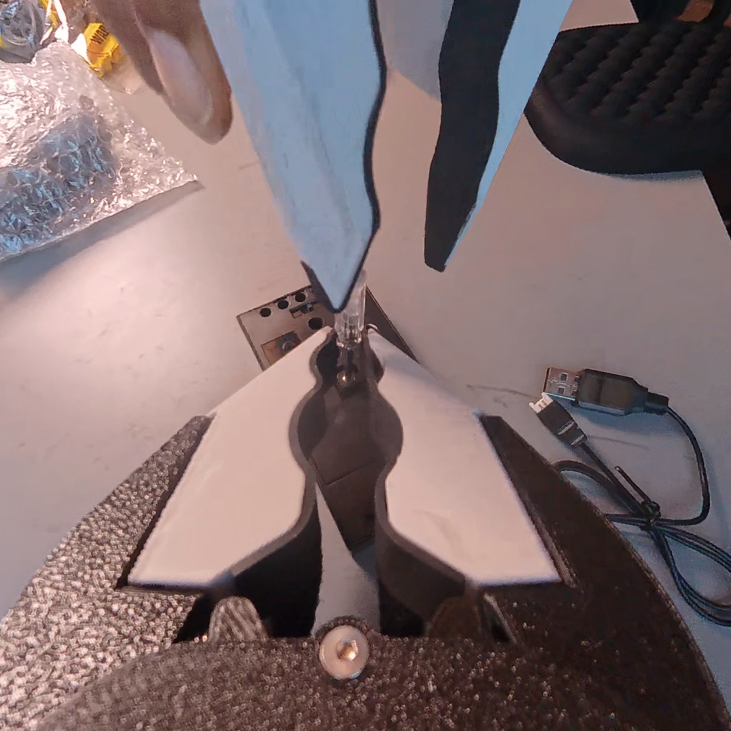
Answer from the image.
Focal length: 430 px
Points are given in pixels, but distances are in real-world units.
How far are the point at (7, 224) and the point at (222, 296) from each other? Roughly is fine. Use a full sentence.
Measured in 3D, the distance from the point at (7, 224) to the point at (222, 296) is 11 centimetres.
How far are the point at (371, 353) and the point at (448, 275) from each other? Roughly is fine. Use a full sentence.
Measured in 3D, the distance from the point at (371, 353) to the point at (448, 275) is 11 centimetres.
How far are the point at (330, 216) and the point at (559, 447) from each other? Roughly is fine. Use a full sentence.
Measured in 3D, the distance from the point at (330, 216) to the point at (559, 447) is 14 centimetres.
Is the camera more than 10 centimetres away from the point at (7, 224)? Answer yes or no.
Yes
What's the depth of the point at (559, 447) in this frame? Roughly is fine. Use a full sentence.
Relative to the camera, the point at (559, 447) sits at a depth of 18 centimetres.
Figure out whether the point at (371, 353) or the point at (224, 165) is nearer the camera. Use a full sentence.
Depth-wise, of the point at (224, 165) and the point at (371, 353), the nearer is the point at (371, 353).
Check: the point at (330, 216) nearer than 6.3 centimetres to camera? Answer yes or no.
No
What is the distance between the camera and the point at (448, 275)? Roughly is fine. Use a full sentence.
The camera is separated from the point at (448, 275) by 22 centimetres.
